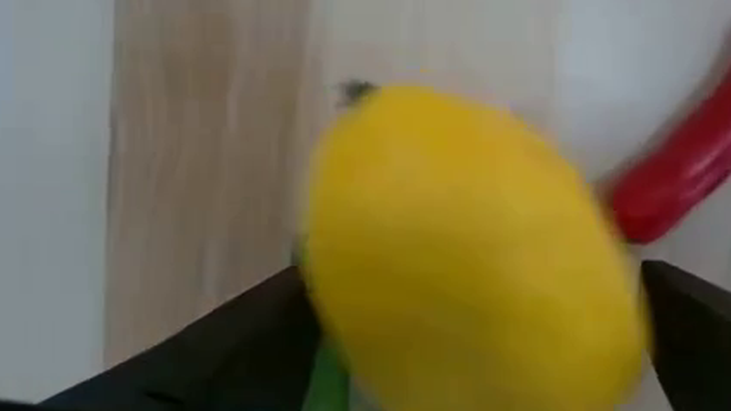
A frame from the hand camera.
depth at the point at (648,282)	9.7 cm
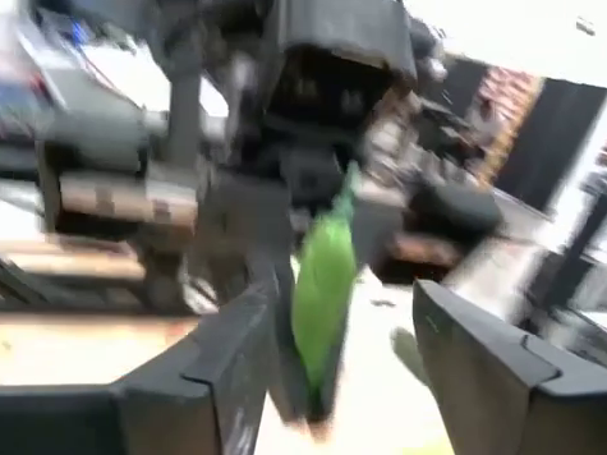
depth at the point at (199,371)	6.2 cm
